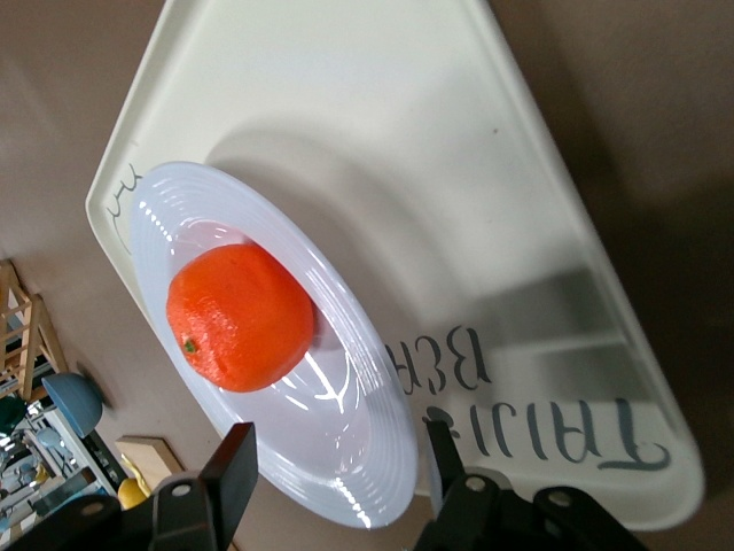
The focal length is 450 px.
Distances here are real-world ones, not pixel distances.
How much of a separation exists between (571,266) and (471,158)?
4.8 centimetres

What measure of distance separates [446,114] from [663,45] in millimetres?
61

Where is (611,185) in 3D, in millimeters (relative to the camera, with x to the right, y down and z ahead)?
(70, -27, 127)

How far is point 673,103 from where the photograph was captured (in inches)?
4.32

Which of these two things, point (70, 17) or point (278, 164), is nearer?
point (278, 164)

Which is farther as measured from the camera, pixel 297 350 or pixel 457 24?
pixel 297 350

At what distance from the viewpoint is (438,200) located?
16.3 centimetres

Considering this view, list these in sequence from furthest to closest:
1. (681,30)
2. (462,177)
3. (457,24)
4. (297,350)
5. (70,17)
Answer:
(70,17) > (297,350) > (462,177) > (457,24) > (681,30)

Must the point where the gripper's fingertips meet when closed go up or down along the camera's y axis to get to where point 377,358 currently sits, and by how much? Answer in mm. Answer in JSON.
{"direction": "up", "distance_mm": 29}

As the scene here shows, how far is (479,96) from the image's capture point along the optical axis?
0.448 ft

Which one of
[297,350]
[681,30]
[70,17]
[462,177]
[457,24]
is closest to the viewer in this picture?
[681,30]

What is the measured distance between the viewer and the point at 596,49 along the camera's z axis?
0.115m

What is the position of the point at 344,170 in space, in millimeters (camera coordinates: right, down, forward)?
(-11, -45, 186)

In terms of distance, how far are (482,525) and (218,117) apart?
0.212 meters

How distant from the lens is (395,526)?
306 mm

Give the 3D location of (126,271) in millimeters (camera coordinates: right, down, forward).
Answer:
(-216, -5, 393)

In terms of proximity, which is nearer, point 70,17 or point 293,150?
point 293,150

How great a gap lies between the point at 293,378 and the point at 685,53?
10.05 inches

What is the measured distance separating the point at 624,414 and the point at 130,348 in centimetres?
55.0

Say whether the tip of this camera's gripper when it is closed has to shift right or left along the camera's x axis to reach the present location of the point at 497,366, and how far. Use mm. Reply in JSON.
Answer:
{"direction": "right", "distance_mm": 63}

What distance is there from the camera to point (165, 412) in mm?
574

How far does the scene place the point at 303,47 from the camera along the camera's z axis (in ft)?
0.561

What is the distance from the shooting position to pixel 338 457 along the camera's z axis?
0.263 metres

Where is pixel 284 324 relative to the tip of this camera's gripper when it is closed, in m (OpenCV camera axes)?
(-0.029, -0.038, 0.043)

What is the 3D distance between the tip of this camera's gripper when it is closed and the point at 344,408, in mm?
102

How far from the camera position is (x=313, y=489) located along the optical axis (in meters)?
0.276

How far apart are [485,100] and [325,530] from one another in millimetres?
390
